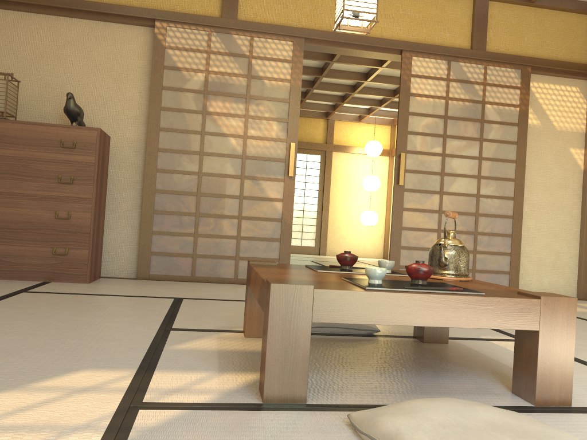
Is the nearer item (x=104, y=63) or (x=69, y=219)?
(x=69, y=219)

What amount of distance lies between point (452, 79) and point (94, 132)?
3256 mm

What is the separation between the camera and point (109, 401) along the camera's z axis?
141 cm

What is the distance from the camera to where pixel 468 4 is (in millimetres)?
4987

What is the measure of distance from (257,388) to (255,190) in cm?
305

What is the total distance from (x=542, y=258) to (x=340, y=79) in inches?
166

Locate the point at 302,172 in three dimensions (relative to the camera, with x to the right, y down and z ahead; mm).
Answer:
(200, -999, 10741)

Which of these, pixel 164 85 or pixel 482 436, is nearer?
pixel 482 436

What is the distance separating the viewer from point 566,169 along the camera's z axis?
5.14 m

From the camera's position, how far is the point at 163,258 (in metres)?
4.42

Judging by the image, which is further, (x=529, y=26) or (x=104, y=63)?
(x=529, y=26)

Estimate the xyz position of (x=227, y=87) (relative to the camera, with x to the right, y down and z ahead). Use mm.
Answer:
(-583, -1179, 4515)

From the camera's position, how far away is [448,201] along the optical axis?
483 cm

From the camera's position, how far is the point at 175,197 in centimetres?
444

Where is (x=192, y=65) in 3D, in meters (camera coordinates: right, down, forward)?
(-0.89, -1.36, 4.47)

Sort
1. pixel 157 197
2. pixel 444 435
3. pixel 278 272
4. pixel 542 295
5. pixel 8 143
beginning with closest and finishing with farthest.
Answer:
pixel 444 435 → pixel 542 295 → pixel 278 272 → pixel 8 143 → pixel 157 197

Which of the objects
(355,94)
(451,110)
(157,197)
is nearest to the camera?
(157,197)

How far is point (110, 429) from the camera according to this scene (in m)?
1.23

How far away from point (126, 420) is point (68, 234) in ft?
9.42

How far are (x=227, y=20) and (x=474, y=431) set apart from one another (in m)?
4.20

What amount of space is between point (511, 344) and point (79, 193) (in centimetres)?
312

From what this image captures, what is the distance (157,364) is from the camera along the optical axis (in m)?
1.82

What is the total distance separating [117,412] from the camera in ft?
4.39
